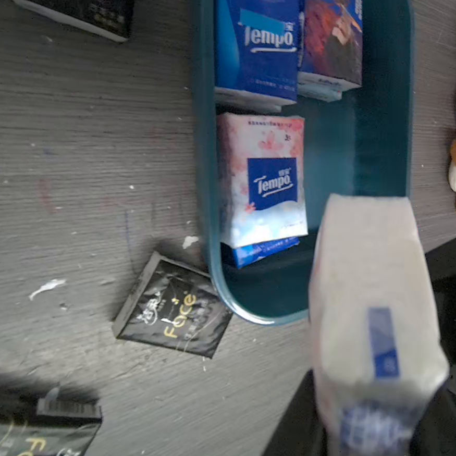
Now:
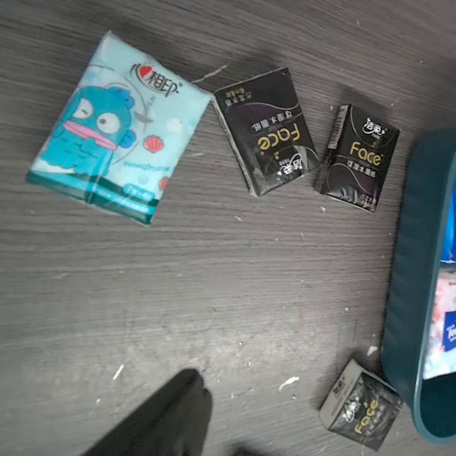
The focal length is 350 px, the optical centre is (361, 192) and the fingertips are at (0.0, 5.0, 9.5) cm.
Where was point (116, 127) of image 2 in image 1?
out of view
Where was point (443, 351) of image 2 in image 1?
[253, 210]
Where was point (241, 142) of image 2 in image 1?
out of view
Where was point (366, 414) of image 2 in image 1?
[179, 312]
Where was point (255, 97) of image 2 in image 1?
out of view
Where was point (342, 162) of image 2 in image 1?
out of view
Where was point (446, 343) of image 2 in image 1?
[257, 199]
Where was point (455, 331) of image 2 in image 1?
[269, 184]
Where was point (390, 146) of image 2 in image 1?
out of view
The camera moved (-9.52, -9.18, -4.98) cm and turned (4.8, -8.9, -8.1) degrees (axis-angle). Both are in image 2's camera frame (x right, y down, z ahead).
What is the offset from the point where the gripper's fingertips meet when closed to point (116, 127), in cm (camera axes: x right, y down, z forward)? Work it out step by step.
Match in image 1: out of view, so can't triangulate
Estimated depth ≈ 16.6 cm
Right of the camera ≈ -11.7 cm
Down from the camera ≈ -2.9 cm
Offset = (right, down, depth) − fingertips = (-11.7, -2.9, 16.6) − (0.0, 5.0, 9.5) = (-11.7, -7.9, 7.1) cm
Would the fingertips close on that exact spot? no
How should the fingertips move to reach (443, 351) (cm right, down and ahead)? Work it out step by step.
Match in image 1: (253, 210)
Lens distortion: small
With the camera's turn undone = (253, 210) rotated by (-4.8, 8.9, 8.1) degrees = (306, 227)
Shift in x = 306 − 443 = -137 px
Pixels from centre = 306 − 361 = -55 px
Depth = (focal length × move right − pixels from centre × move ahead) / shift = (350 × (-9.52) − (-55) × (-4.98)) / (-137) = (-3332 − 273.9) / (-137) = -3605.9 / (-137) = 26.3 cm
Right of the camera ≈ 6.1 cm
Down from the camera ≈ 11.2 cm
Offset = (right, down, depth) − fingertips = (6.1, 11.2, 26.3) − (0.0, 5.0, 9.5) = (6.1, 6.2, 16.8) cm
Would the fingertips close on that exact spot? no
